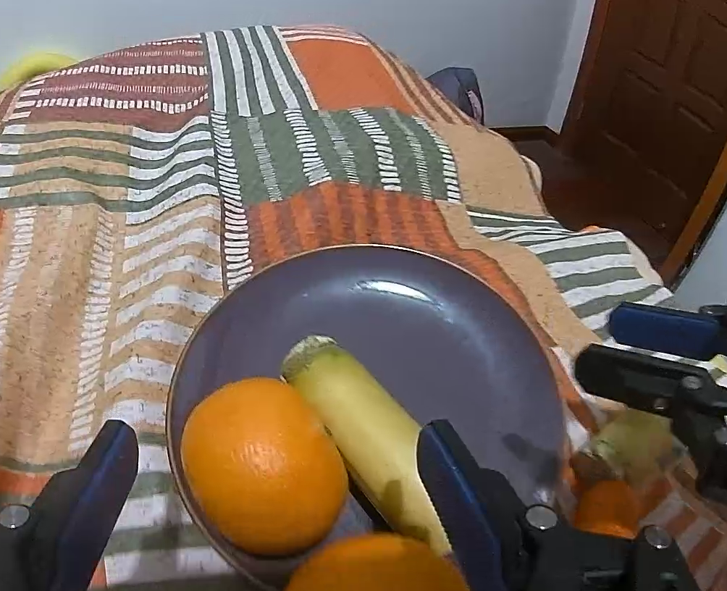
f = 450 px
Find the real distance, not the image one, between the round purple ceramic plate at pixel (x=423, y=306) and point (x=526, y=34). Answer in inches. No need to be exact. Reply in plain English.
Measured in 3D, the distance from the round purple ceramic plate at pixel (x=423, y=306) to point (x=526, y=34) is 73 inches.

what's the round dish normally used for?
it's normally used for serving or holding food.

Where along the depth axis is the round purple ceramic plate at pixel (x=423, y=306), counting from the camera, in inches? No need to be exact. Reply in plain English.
The picture puts the round purple ceramic plate at pixel (x=423, y=306) at a depth of 10 inches.

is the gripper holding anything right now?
no, its fingers are open and it doesn't look like it's gripping anything.

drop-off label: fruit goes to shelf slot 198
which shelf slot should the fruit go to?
the fruit should go to shelf slot 198.

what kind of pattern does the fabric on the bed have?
patchwork blocks with stripes

